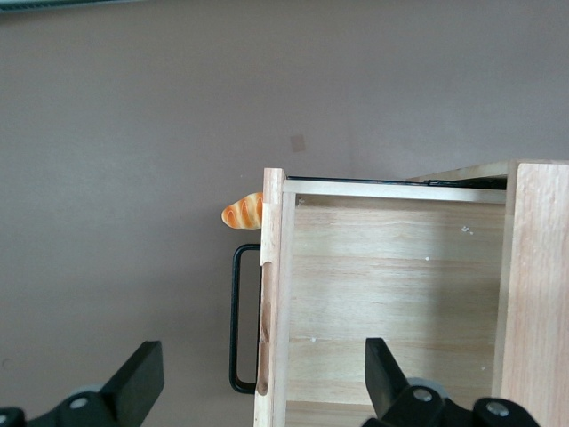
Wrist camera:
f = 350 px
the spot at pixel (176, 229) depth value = 25 in
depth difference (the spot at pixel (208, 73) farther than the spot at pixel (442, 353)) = 8 in
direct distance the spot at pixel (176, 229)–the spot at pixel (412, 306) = 17 in
